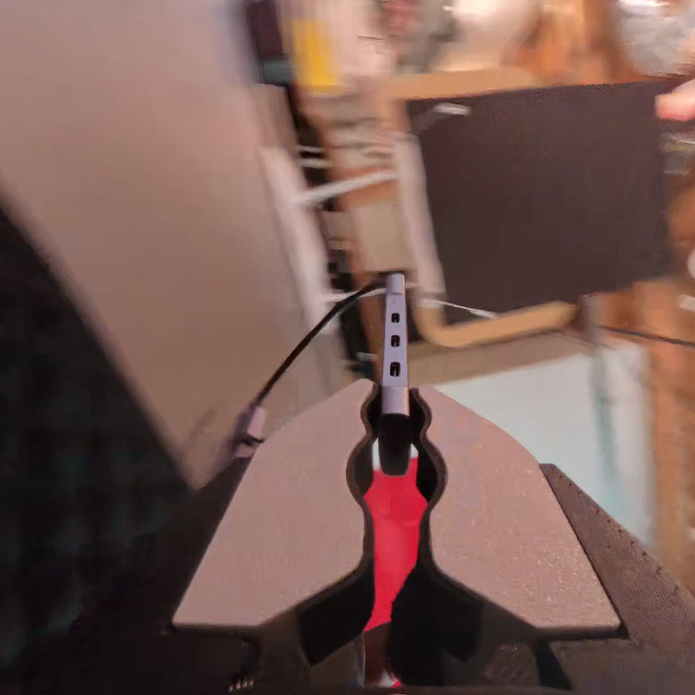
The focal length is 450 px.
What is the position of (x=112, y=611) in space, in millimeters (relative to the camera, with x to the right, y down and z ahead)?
(-34, 39, 64)

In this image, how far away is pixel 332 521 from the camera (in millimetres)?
77

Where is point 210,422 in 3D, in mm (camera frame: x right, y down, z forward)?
(-66, 39, 226)

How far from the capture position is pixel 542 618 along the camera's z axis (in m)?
0.06

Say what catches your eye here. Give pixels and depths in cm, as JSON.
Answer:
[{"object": "slim grey hub", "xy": [395, 337], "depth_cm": 15.2}, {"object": "grey plug", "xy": [249, 424], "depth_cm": 26.3}]

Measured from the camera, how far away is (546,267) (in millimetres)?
649

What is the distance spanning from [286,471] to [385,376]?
48 mm

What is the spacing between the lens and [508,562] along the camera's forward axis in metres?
0.07

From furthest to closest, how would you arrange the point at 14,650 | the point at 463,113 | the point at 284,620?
1. the point at 463,113
2. the point at 14,650
3. the point at 284,620

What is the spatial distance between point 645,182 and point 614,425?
4.72m

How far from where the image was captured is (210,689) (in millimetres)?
53

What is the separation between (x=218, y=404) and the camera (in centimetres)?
24.0

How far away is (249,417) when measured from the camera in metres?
0.27

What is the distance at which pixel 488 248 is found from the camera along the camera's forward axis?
63.0 centimetres

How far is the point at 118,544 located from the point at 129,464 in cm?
2.2

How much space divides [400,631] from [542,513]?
0.490 feet

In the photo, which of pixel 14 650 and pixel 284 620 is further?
pixel 14 650
